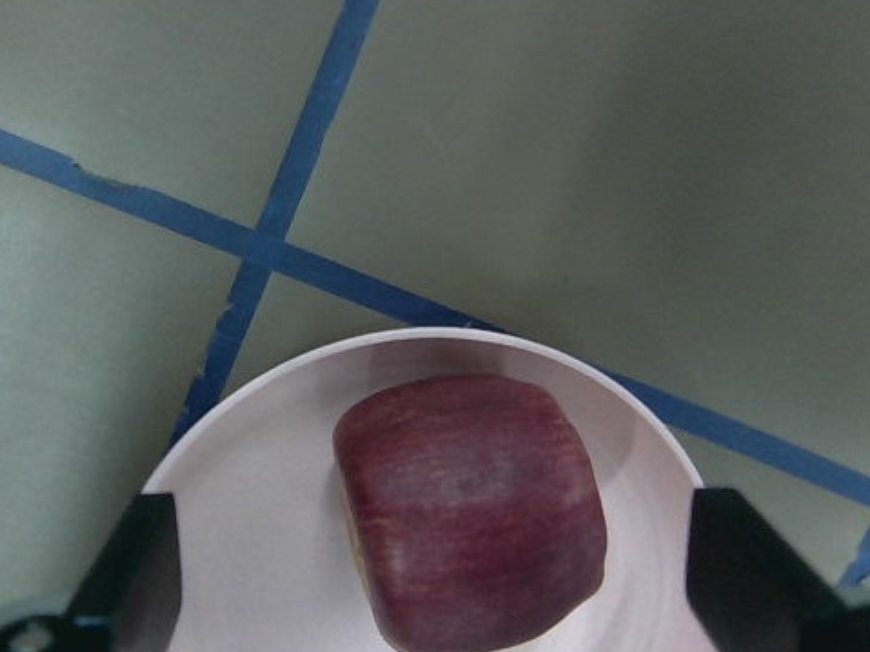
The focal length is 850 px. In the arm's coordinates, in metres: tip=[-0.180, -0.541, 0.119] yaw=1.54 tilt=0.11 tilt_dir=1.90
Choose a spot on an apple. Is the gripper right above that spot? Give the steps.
Apple: pixel (471, 511)
Going straight down, the gripper lands at: (392, 417)
Error right in the picture ≈ 0.017 m
Error up in the picture ≈ -0.018 m
Picture right, in the arm's axes = (cos(yaw), sin(yaw)) = (cos(1.54), sin(1.54)) = (0.031, 1.000)
Picture up, in the arm's axes = (-sin(yaw), cos(yaw)) = (-1.000, 0.031)
Move = error right × picture right + error up × picture up = 0.017 × (0.031, 1.000) + (-0.018) × (-1.000, 0.031) = (0.019, 0.016) m
New position = tip + move = (-0.180, -0.541) + (0.019, 0.016) = (-0.161, -0.525) m
Length of the move = √(0.019² + 0.016²) = 0.025 m
Lined up (within 0.02 m)? 0.025 ≥ 0.02, so no
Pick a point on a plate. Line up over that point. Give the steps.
Plate: pixel (244, 605)
Going straight down, the gripper lands at: (392, 417)
Error right in the picture ≈ -0.045 m
Error up in the picture ≈ -0.076 m
Picture right, in the arm's axes = (cos(yaw), sin(yaw)) = (cos(1.54), sin(1.54)) = (0.031, 1.000)
Picture up, in the arm's axes = (-sin(yaw), cos(yaw)) = (-1.000, 0.031)
Move = error right × picture right + error up × picture up = -0.045 × (0.031, 1.000) + (-0.076) × (-1.000, 0.031) = (0.075, -0.047) m
New position = tip + move = (-0.180, -0.541) + (0.075, -0.047) = (-0.105, -0.588) m
Length of the move = √(0.075² + (-0.047)²) = 0.089 m
Lined up before the move (within 0.02 m)? 0.089 ≥ 0.02, so no
